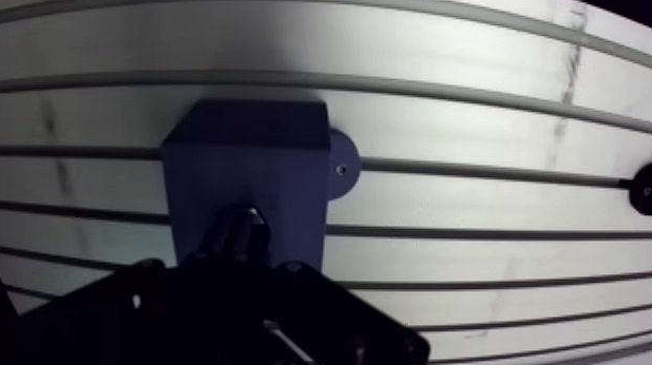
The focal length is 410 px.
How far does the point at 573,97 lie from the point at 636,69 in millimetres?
64

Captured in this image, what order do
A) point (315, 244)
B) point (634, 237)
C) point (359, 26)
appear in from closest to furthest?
1. point (315, 244)
2. point (359, 26)
3. point (634, 237)

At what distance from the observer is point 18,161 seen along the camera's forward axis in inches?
9.39

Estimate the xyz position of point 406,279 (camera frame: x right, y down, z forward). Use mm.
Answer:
(61, 72, 294)

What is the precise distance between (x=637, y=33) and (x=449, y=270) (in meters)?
0.23

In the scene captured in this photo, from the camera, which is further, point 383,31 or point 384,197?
point 384,197

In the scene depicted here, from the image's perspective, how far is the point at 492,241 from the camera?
11.08 inches

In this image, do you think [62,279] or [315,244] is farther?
[62,279]

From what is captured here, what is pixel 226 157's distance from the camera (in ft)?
0.55

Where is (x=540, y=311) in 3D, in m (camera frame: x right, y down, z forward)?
(0.200, 0.118, 0.323)

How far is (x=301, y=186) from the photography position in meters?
0.17

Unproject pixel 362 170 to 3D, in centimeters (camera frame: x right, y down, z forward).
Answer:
(2.3, -0.8, 25.1)

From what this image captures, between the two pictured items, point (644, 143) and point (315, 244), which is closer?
point (315, 244)

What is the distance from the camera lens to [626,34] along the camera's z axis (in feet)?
0.68

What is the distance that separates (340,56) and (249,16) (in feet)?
0.18

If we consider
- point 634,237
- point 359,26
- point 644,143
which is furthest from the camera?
point 634,237

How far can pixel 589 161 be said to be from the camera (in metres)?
0.25

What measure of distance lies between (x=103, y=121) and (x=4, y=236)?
170 millimetres

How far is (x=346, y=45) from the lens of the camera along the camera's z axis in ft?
0.70

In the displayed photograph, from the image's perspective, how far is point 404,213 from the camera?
0.874 feet

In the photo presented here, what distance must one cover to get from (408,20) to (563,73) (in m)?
0.11

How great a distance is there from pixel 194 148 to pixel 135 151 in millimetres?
106

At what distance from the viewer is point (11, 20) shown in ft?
0.63
